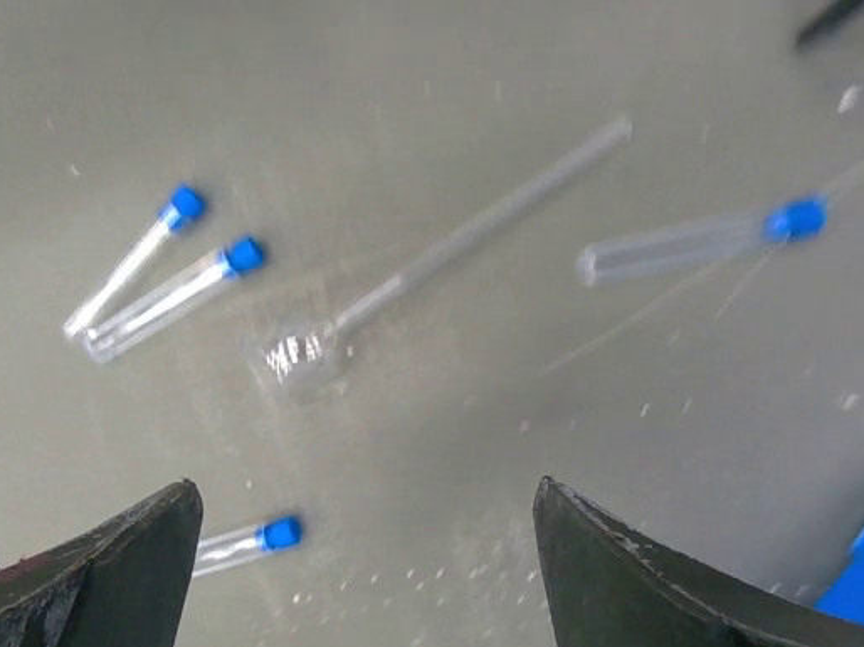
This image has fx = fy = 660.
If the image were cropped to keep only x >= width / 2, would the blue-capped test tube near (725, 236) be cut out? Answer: no
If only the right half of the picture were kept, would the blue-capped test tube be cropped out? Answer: no
